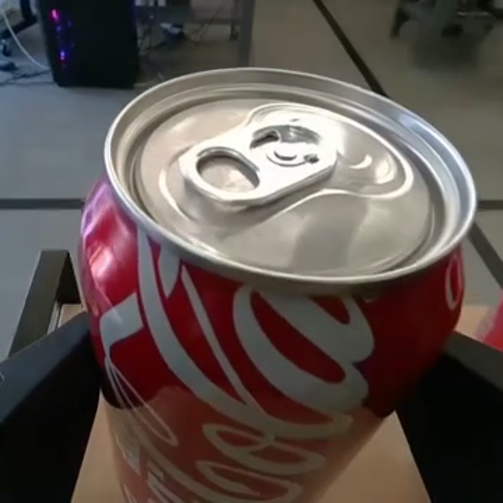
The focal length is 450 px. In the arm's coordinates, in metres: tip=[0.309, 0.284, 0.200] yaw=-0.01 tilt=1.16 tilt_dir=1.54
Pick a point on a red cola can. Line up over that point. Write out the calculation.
Red cola can: pixel (277, 280)
Where the gripper would land: (237, 334)
Error right in the picture: about -0.001 m
Error up in the picture: about -0.021 m (measured in the arm's xy plane; from this camera angle, the point appears above the landing spot)
Picture right, in the arm's axes = (cos(yaw), sin(yaw)) = (cos(-0.01), sin(-0.01)) = (1.000, -0.010)
Picture up, in the arm's axes = (-sin(yaw), cos(yaw)) = (0.010, 1.000)
Move = error right * picture right + error up * picture up = -0.001 * (1.000, -0.010) + (-0.021) * (0.010, 1.000) = (-0.001, -0.021) m
Target = tip + move = (0.309, 0.284) + (-0.001, -0.021) = (0.308, 0.263) m
Distance to move = sqrt((-0.001)^2 + (-0.021)^2) = 0.021 m
Lined up before the move (within 0.02 m)? 0.021 >= 0.02, so no
